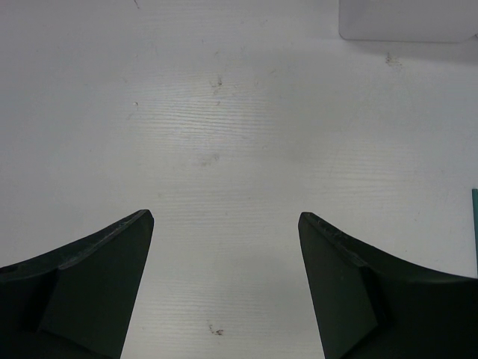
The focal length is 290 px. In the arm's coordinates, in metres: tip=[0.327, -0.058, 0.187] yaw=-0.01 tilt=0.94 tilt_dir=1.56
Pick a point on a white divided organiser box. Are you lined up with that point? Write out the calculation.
White divided organiser box: at (385, 20)
Going straight down, the gripper lands at: (228, 208)
Gap right in the image ≈ 0.151 m
Gap up in the image ≈ 0.185 m
Image right, in the arm's axes = (cos(yaw), sin(yaw)) = (cos(-0.01), sin(-0.01)) = (1.000, -0.010)
Image up, in the arm's axes = (-sin(yaw), cos(yaw)) = (0.010, 1.000)
Move = gap right * image right + gap up * image up = 0.151 * (1.000, -0.010) + 0.185 * (0.010, 1.000) = (0.153, 0.183) m
Goal = tip + move = (0.327, -0.058) + (0.153, 0.183) = (0.480, 0.125) m
Distance to move = sqrt(0.153^2 + 0.183^2) = 0.239 m
Lined up (within 0.02 m)? 0.239 >= 0.02, so no
